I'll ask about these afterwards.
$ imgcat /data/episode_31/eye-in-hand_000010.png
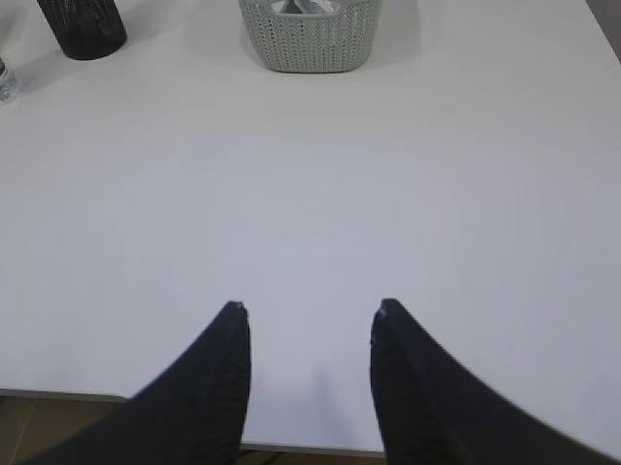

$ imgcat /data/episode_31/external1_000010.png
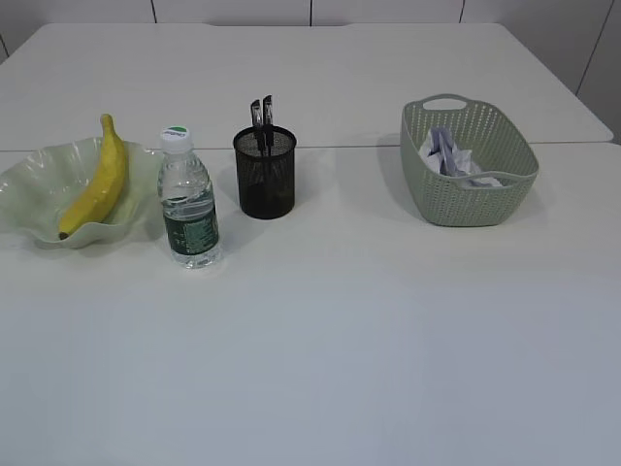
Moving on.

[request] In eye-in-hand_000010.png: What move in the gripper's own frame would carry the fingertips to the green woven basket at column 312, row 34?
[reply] Right by 1.2 cm, then up by 3.9 cm, then forward by 41.5 cm
